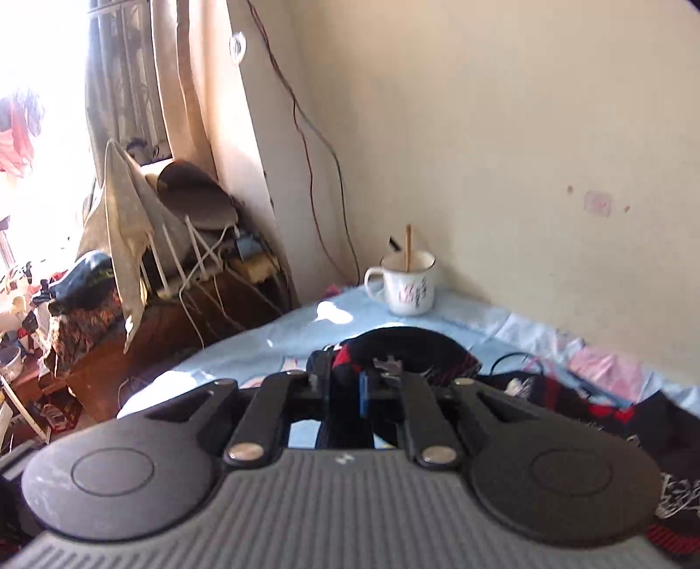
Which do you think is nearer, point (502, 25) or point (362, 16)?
point (502, 25)

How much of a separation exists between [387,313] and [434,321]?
9.1 centimetres

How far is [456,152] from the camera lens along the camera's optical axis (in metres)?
0.491

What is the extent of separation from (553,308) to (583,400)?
19.0 centimetres

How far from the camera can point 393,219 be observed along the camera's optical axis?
701 mm

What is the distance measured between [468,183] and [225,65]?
580mm

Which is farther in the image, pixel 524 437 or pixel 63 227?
pixel 63 227

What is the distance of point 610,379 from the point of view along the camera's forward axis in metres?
0.311

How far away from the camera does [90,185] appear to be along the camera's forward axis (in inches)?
49.79

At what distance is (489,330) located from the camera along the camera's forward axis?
472mm

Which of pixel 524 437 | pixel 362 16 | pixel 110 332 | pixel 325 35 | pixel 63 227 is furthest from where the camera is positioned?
pixel 63 227

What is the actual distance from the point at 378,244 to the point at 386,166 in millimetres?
200

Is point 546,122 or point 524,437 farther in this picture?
point 546,122

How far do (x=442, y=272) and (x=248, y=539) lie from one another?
63.9 centimetres

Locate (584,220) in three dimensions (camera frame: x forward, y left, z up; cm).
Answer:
(34.4, -33.0, 8.3)

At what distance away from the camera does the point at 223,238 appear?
0.777 metres

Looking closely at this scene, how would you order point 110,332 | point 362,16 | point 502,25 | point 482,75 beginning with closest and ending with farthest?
point 502,25, point 482,75, point 362,16, point 110,332

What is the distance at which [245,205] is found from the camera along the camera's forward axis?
2.635ft

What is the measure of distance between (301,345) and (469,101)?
1.591 ft

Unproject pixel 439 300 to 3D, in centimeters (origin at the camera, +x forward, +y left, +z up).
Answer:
(57.6, -18.2, -3.3)

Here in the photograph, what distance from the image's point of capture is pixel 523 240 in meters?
0.452

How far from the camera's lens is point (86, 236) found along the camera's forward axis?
0.703 meters

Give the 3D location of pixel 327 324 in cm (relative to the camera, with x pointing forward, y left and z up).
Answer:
(58.7, 2.2, -7.6)
